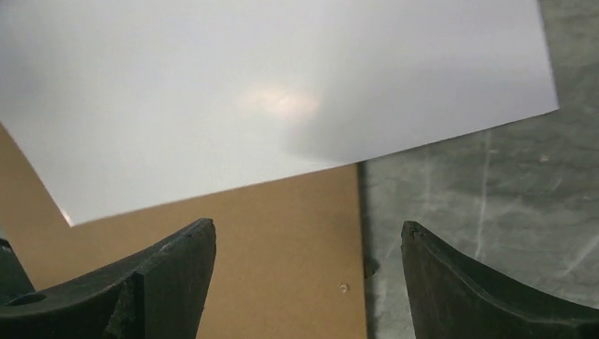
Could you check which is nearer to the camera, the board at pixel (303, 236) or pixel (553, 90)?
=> pixel (553, 90)
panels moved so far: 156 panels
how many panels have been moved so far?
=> 156 panels have been moved so far.
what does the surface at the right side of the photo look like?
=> it's a grey, slightly scuffed surface with some pale streaks.
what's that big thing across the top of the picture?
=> a flat, shiny white panel
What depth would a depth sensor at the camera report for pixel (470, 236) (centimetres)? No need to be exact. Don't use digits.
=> seventeen centimetres
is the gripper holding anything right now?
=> nothing, the jaws are open
